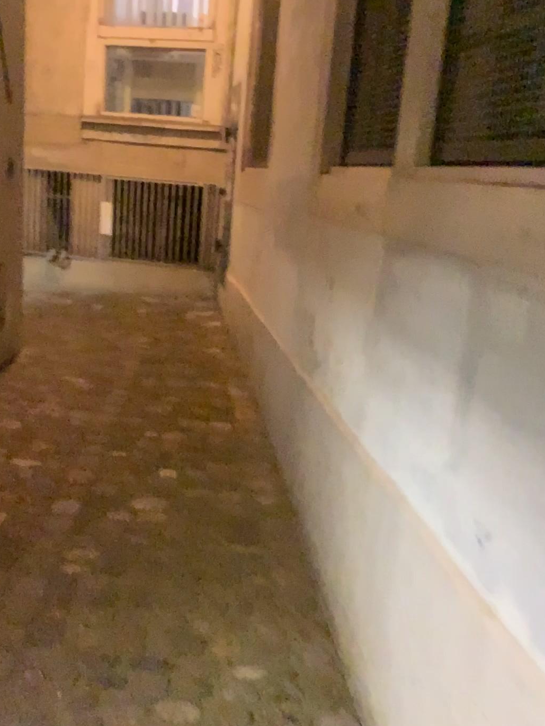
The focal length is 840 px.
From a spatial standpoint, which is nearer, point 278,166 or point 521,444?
point 521,444

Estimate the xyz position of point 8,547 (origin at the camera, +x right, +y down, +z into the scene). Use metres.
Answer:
(-0.74, 0.52, 2.33)

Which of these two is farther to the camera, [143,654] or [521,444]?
[143,654]

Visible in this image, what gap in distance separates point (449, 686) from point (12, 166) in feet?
10.2

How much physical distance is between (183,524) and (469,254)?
1466mm

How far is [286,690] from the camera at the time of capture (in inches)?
73.6

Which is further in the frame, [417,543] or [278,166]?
[278,166]

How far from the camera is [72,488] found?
2.73m

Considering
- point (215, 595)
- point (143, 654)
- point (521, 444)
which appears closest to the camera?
point (521, 444)

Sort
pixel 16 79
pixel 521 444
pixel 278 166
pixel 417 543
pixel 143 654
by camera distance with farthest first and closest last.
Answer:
pixel 16 79 > pixel 278 166 > pixel 143 654 > pixel 417 543 > pixel 521 444

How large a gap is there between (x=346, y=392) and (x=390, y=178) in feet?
1.89

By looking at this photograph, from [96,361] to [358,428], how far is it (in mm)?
2299

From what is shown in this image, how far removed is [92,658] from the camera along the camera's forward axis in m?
1.91

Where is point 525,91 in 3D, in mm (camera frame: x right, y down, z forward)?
(417, -450, 1421)

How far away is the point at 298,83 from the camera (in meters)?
3.07

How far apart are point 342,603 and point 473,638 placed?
31.0 inches

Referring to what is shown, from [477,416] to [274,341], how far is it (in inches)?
77.6

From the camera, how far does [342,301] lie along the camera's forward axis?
7.54 feet

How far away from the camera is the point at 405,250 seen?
1.76m

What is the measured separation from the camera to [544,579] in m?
1.08

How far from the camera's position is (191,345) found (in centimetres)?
449

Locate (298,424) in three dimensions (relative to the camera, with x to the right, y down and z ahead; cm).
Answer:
(8, 20, 270)

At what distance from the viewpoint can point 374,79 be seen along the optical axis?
234 centimetres
